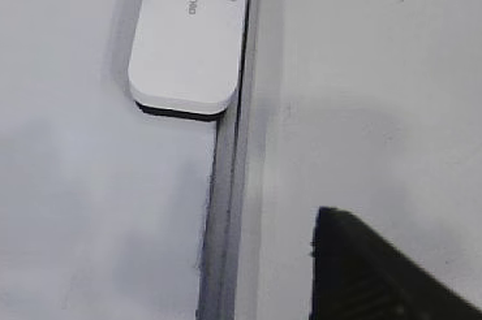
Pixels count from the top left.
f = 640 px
Does the white eraser @ 184,70 lie left or right of the jaws? Looks like right.
Could you estimate how far the white eraser @ 184,70 is from the camera? About 355 millimetres from the camera.
